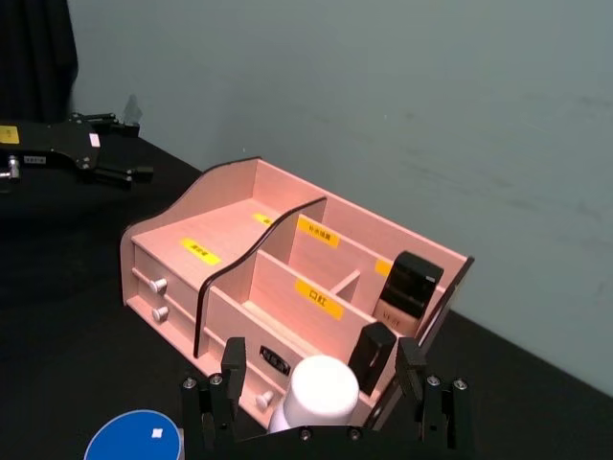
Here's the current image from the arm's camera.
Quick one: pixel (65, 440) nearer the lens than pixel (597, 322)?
Yes.
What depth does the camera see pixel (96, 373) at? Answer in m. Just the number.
0.324
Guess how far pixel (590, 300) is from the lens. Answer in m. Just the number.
0.426
